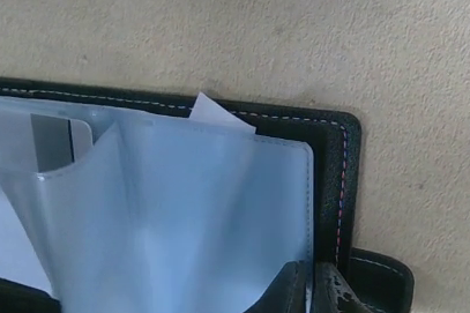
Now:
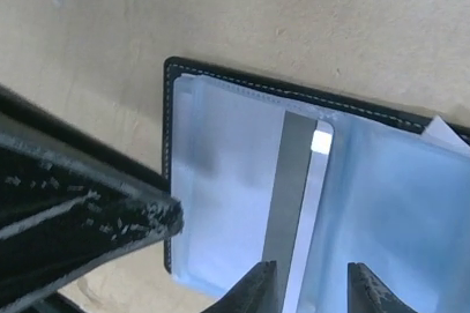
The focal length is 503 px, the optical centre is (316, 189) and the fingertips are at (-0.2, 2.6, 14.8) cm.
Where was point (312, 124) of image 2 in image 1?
[65, 125]
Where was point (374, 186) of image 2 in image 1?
[153, 181]
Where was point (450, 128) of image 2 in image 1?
[218, 104]
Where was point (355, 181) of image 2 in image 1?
[132, 180]
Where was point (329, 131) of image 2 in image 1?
[87, 129]
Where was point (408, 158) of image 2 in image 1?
[181, 144]
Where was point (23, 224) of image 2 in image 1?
out of view
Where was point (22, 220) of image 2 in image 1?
out of view
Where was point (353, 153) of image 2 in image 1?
[121, 149]
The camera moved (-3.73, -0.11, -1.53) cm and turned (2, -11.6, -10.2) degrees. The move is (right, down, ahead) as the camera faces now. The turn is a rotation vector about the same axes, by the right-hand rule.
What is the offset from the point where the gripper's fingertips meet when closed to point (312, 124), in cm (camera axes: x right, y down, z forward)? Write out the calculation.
Same point in image 1: (65, 125)
Lens distortion: small
Without the rotation = (65, 125) rotated by (-2, 11.6, 10.2) degrees = (195, 115)
Parallax in x = 195 - 312 = -117 px
Pixels from centre = 195 - 316 = -121 px
Depth = (focal length × move right - pixels from centre × move ahead) / parallax = (503 × (-3.73) - (-121) × (-1.53)) / (-117) = (-1876.19 - 185.13) / (-117) = -2061.32 / (-117) = 17.6 cm
Right of the camera = (x - centre x) × depth / focal length = (312 - 316) × 17.6 / 503 = -0.1 cm
Down from the camera = (y - centre y) × depth / focal length = (124 - 189) × 17.6 / 503 = -2.3 cm
Offset = (right, down, depth) - fingertips = (-0.1, -2.3, 17.6) - (-0.2, 2.6, 14.8) = (0.1, -4.9, 2.8) cm
Would closing now pinch that exact spot? no
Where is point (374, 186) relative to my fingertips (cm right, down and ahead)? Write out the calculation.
Same point in image 1: (153, 181)
Lens distortion: small
Without the rotation = (153, 181) rotated by (-2, 11.6, 10.2) degrees = (262, 180)
Parallax in x = 262 - 374 = -112 px
Pixels from centre = 262 - 316 = -54 px
Depth = (focal length × move right - pixels from centre × move ahead) / parallax = (503 × (-3.73) - (-54) × (-1.53)) / (-112) = (-1876.19 - 82.62) / (-112) = -1958.81 / (-112) = 17.5 cm
Right of the camera = (x - centre x) × depth / focal length = (374 - 316) × 17.5 / 503 = 2.0 cm
Down from the camera = (y - centre y) × depth / focal length = (186 - 189) × 17.5 / 503 = -0.1 cm
Offset = (right, down, depth) - fingertips = (2.0, -0.1, 17.5) - (-0.2, 2.6, 14.8) = (2.2, -2.7, 2.7) cm
Would closing now pinch that exact spot? no
